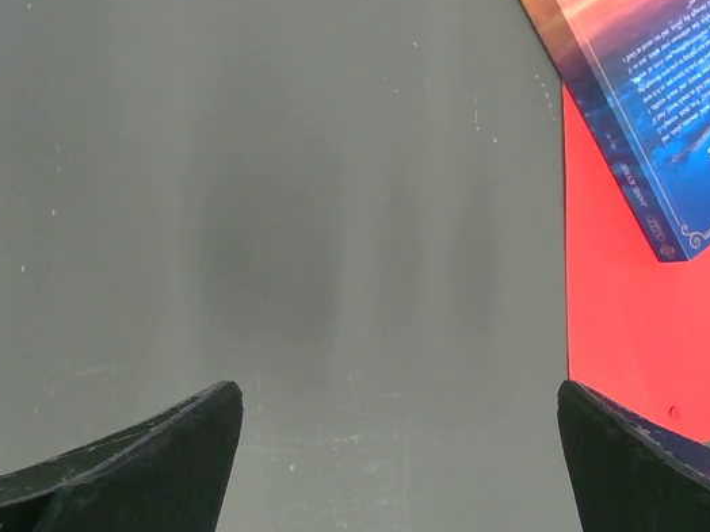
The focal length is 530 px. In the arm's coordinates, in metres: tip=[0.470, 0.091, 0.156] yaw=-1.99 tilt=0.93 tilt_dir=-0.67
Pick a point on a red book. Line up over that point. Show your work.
Red book: pixel (697, 316)
Where the gripper would land: (317, 362)
Error right in the picture: about 0.252 m
Error up in the picture: about 0.029 m
Picture right, in the arm's axes = (cos(yaw), sin(yaw)) = (cos(-1.99), sin(-1.99)) = (-0.407, -0.913)
Picture up, in the arm's axes = (-sin(yaw), cos(yaw)) = (0.913, -0.407)
Move = error right * picture right + error up * picture up = 0.252 * (-0.407, -0.913) + 0.029 * (0.913, -0.407) = (-0.076, -0.242) m
New position = tip + move = (0.470, 0.091) + (-0.076, -0.242) = (0.394, -0.151) m
Distance to move = sqrt((-0.076)^2 + (-0.242)^2) = 0.254 m
Lined up to begin with (within 0.02 m)? 0.254 >= 0.02, so no
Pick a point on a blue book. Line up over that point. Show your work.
Blue book: pixel (697, 111)
Where the gripper would land: (317, 362)
Error right in the picture: about 0.220 m
Error up in the picture: about 0.152 m
Picture right, in the arm's axes = (cos(yaw), sin(yaw)) = (cos(-1.99), sin(-1.99)) = (-0.407, -0.913)
Picture up, in the arm's axes = (-sin(yaw), cos(yaw)) = (0.913, -0.407)
Move = error right * picture right + error up * picture up = 0.220 * (-0.407, -0.913) + 0.152 * (0.913, -0.407) = (0.049, -0.263) m
New position = tip + move = (0.470, 0.091) + (0.049, -0.263) = (0.519, -0.172) m
Distance to move = sqrt(0.049^2 + (-0.263)^2) = 0.268 m
Lined up to begin with (within 0.02 m)? 0.268 >= 0.02, so no
